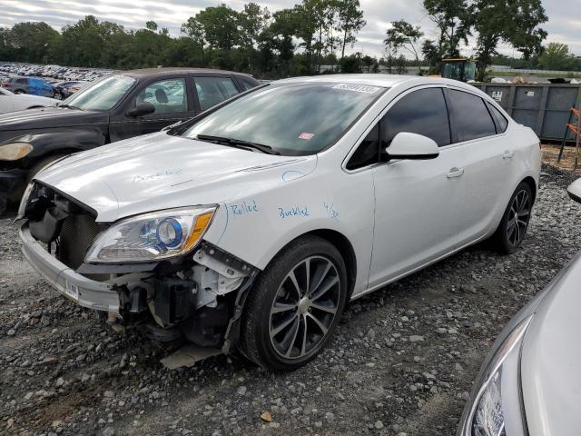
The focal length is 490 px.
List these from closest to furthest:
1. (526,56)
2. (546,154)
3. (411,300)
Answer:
(411,300), (546,154), (526,56)

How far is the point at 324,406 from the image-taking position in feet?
8.28

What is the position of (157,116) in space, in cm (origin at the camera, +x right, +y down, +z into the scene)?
(-172, -131, 627)

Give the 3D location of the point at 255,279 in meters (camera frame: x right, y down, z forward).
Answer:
(-0.17, 0.31, 2.42)

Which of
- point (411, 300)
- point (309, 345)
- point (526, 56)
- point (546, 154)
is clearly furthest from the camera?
point (526, 56)

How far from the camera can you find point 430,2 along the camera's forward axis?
189 feet

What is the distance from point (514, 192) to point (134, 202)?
351cm

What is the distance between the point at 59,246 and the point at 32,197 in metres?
0.38

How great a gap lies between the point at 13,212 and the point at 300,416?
14.9ft

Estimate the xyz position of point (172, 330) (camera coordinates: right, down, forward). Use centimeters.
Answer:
(-57, 54, 234)

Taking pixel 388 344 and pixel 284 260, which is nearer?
pixel 284 260

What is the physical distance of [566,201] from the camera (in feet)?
22.7

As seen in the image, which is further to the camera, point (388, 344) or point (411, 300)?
point (411, 300)

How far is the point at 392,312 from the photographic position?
3.54 m

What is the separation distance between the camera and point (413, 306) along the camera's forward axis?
3646mm

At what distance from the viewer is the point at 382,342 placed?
3148 millimetres

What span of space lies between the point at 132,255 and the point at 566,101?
507 inches

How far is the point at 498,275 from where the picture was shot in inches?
169

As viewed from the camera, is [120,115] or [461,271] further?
[120,115]

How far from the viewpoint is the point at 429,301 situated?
375 cm

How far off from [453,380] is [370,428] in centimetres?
69

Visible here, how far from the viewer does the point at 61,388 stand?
2.60m

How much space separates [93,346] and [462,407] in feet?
7.10
